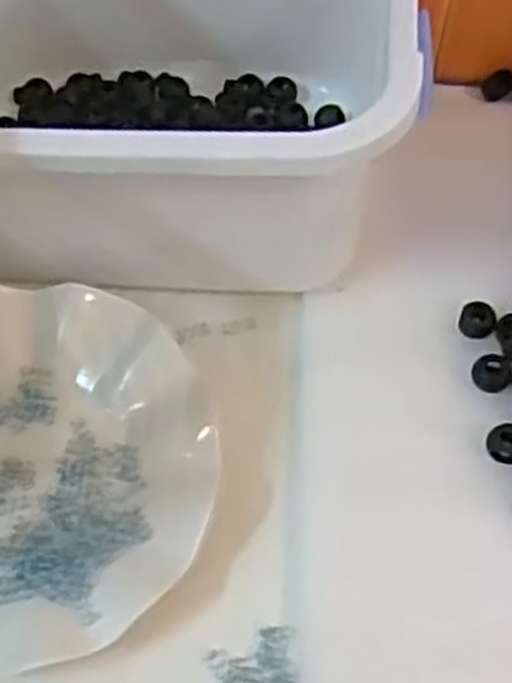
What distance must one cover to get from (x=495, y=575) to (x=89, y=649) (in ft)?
0.56

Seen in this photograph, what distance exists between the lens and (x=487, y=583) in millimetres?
374

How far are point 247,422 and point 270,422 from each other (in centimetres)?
1.1

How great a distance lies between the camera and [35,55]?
0.53 m

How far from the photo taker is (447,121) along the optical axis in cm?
53.6

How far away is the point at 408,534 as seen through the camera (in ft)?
1.27

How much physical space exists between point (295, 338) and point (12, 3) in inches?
9.61

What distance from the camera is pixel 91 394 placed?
16.76 inches

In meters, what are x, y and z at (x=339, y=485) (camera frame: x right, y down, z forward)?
(0.037, 0.065, 0.401)

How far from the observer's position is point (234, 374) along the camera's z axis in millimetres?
439

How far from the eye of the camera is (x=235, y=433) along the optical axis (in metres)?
0.42

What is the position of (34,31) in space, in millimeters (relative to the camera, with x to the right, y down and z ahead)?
(-125, -174, 517)

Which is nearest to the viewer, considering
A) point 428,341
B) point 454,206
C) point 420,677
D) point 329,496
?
point 420,677

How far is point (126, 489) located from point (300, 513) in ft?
0.26

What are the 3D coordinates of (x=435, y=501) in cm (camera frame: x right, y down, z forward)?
(7.9, 7.0, 39.5)

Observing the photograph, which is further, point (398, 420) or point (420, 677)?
point (398, 420)

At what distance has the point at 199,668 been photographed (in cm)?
36.1

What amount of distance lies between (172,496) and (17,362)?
4.26 inches

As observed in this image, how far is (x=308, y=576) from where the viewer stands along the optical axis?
381mm

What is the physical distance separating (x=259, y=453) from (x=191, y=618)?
82 mm

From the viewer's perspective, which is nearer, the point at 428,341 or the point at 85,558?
the point at 85,558

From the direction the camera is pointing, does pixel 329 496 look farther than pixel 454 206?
No

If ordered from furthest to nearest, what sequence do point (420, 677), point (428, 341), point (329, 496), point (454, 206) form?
point (454, 206), point (428, 341), point (329, 496), point (420, 677)
